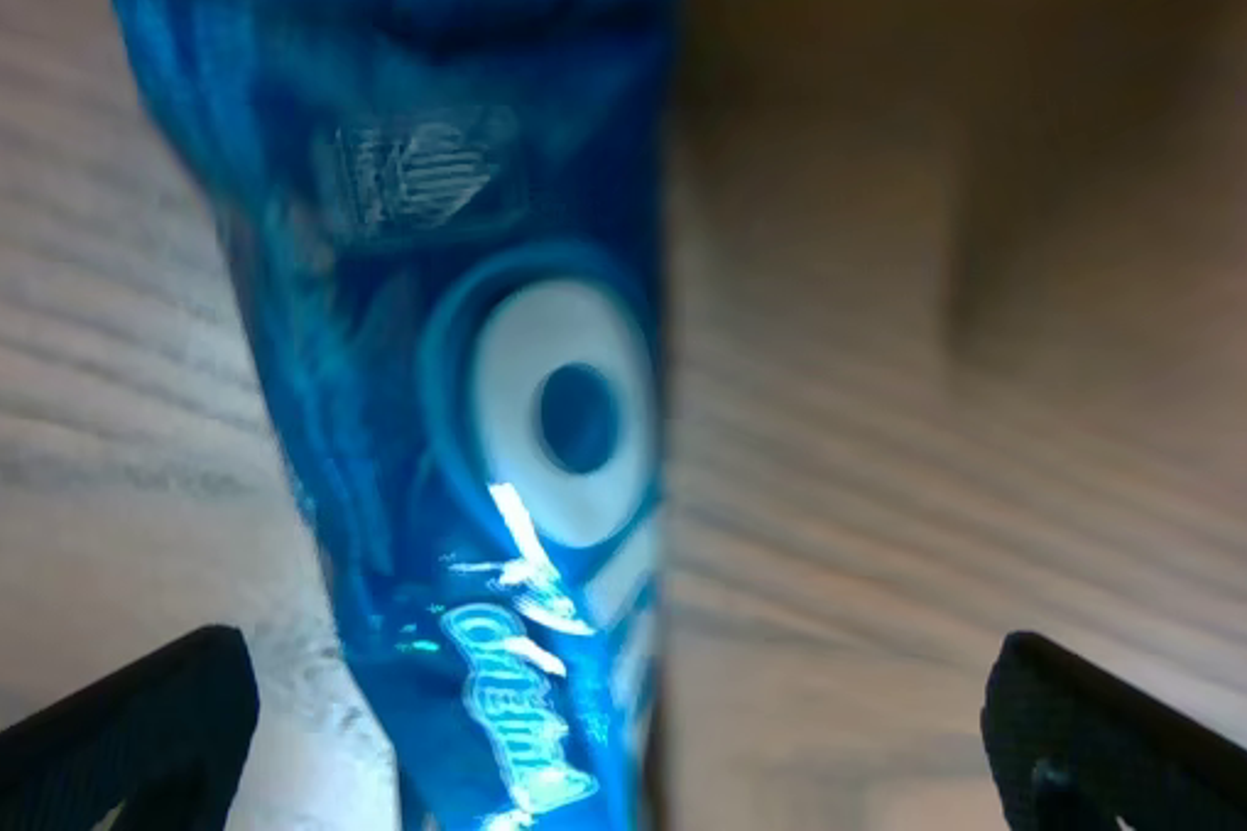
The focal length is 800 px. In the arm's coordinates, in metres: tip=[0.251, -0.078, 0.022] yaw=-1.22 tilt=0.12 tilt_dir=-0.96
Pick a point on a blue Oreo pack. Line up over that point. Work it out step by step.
Blue Oreo pack: pixel (403, 94)
Spot straight below the gripper: (605, 673)
Error right in the image ≈ -0.018 m
Error up in the image ≈ 0.065 m
Image right, in the arm's axes = (cos(yaw), sin(yaw)) = (cos(-1.22), sin(-1.22)) = (0.344, -0.939)
Image up, in the arm's axes = (-sin(yaw), cos(yaw)) = (0.939, 0.344)
Move = error right · image right + error up · image up = -0.018 · (0.344, -0.939) + 0.065 · (0.939, 0.344) = (0.055, 0.039) m
New position = tip + move = (0.251, -0.078) + (0.055, 0.039) = (0.306, -0.039) m
Distance to move = √(0.055² + 0.039²) = 0.067 m
Lined up before moving (within 0.02 m)? 0.067 ≥ 0.02, so no
